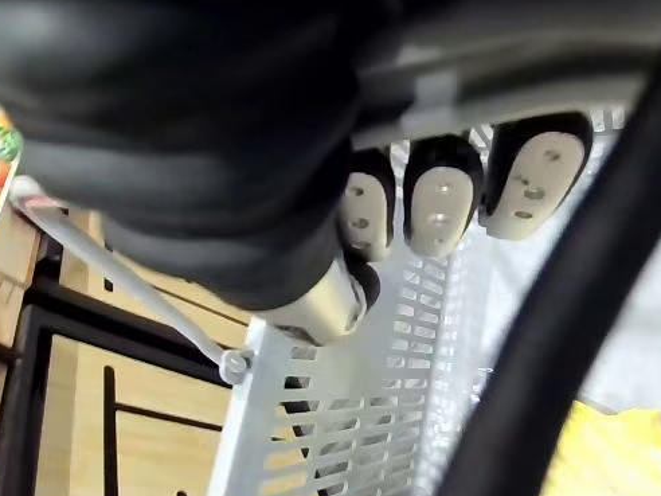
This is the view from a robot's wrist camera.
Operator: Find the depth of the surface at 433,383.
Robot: 0.328 meters
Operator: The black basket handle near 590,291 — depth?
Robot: 0.039 meters
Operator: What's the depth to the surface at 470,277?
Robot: 0.350 meters
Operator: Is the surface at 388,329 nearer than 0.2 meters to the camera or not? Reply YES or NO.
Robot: NO
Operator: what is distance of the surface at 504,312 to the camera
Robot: 0.325 meters
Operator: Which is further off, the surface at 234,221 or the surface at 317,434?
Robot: the surface at 317,434
